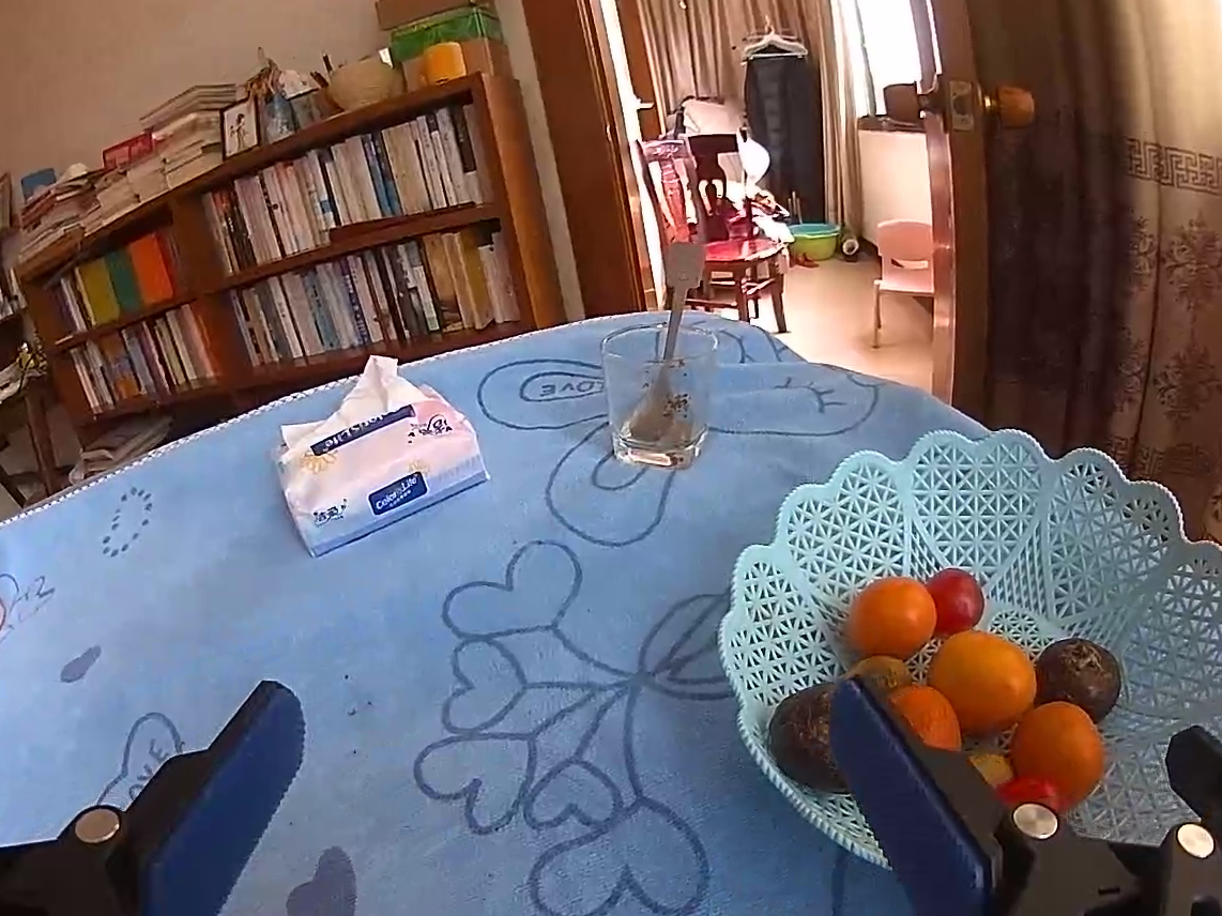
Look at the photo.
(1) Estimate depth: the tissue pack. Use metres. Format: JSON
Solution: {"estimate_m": 0.390}
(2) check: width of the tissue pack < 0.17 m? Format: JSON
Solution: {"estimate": true}
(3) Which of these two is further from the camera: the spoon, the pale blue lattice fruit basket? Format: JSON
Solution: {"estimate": "spoon"}
